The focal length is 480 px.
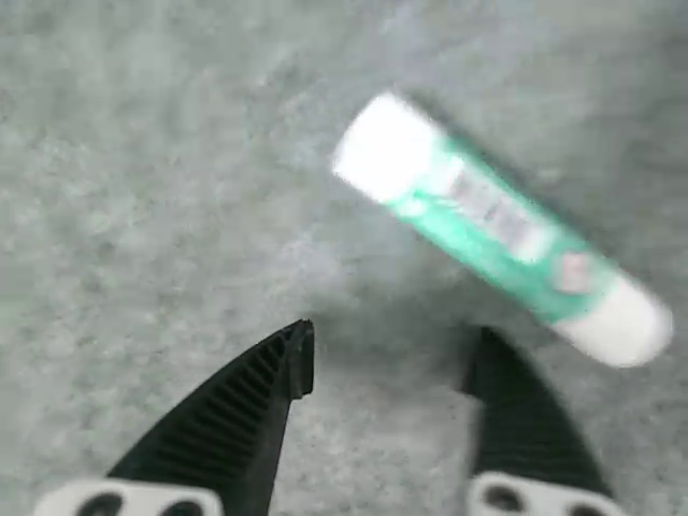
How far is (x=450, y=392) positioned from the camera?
141 mm

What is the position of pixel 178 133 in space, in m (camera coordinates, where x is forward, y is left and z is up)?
(0.111, 0.040, 0.029)

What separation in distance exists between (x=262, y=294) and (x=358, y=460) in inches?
2.44

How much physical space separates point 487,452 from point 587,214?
0.068m

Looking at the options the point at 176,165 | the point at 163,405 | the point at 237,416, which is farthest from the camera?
the point at 163,405

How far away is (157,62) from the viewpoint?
0.106 metres

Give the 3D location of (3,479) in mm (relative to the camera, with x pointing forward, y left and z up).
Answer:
(145, 106, -67)

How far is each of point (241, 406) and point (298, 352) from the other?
0.85 inches

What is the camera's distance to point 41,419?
138 mm

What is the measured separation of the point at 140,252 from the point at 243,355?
3.8 centimetres

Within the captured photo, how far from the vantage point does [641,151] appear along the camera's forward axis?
0.118 m

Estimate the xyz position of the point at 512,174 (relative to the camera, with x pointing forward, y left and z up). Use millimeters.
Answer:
(119, -39, 21)

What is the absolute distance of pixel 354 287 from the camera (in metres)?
0.127

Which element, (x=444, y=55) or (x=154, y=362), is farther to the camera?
(x=154, y=362)

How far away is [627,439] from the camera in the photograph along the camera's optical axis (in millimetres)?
151

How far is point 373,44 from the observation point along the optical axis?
0.350ft

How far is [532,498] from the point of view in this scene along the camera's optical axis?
75 millimetres

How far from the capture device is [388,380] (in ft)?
0.454

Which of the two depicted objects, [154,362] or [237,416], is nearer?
[237,416]

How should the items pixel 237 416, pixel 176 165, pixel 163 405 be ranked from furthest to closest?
pixel 163 405 > pixel 176 165 > pixel 237 416

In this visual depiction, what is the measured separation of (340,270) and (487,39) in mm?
64

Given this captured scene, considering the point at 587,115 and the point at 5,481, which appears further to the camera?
the point at 5,481

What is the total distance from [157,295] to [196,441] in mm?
51
